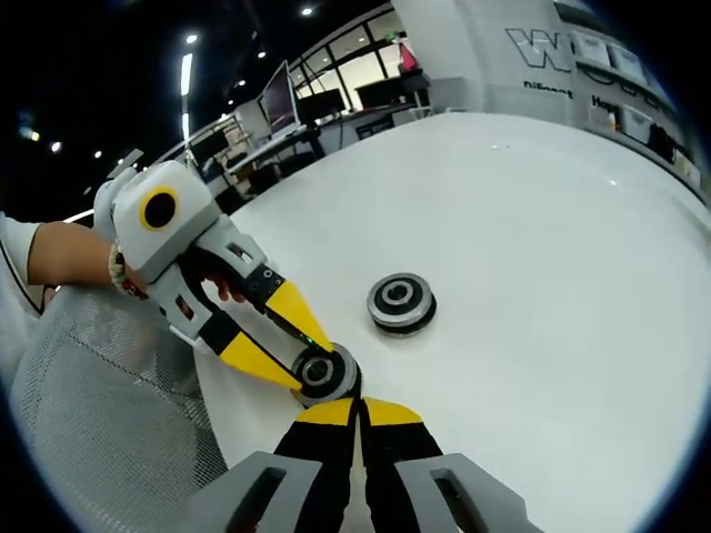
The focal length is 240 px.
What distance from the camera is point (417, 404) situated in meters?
0.110

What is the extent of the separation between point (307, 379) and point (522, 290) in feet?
0.494

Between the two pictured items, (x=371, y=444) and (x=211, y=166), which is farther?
(x=211, y=166)

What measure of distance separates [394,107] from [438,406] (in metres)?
2.457

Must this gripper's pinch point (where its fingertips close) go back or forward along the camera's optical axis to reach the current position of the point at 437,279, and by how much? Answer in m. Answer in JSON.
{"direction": "forward", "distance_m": 0.041}

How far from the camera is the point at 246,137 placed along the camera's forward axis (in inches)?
125.36

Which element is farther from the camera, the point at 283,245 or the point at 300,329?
the point at 283,245

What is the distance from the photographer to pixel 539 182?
22.1 centimetres

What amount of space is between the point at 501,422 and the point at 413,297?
89mm

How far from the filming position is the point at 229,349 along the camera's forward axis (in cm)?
11.1

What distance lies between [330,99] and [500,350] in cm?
294.6

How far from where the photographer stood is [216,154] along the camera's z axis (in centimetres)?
272.0

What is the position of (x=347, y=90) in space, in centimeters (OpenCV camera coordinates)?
(-19.0, -330.1, 301.3)

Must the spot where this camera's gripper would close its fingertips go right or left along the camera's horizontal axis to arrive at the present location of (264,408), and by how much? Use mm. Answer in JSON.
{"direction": "left", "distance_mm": 66}

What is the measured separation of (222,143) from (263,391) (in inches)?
151.09

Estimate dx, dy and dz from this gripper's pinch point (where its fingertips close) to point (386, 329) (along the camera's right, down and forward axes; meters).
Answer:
(0.013, -0.033, 0.016)

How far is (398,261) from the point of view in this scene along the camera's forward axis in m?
0.193

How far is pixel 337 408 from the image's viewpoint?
89 mm

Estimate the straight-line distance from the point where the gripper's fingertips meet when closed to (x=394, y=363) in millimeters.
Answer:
23

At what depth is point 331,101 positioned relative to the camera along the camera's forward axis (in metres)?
2.104

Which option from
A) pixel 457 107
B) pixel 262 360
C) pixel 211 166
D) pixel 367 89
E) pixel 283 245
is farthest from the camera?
pixel 211 166

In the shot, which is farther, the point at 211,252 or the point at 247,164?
the point at 247,164

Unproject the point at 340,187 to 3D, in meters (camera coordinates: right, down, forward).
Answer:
(-0.030, -0.162, 0.371)

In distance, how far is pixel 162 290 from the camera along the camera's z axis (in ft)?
0.369

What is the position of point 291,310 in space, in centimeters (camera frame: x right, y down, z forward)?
(-3.7, 1.5, 12.7)

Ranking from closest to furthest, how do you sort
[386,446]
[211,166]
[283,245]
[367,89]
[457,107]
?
1. [386,446]
2. [283,245]
3. [457,107]
4. [367,89]
5. [211,166]

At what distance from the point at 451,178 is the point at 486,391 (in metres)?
0.278
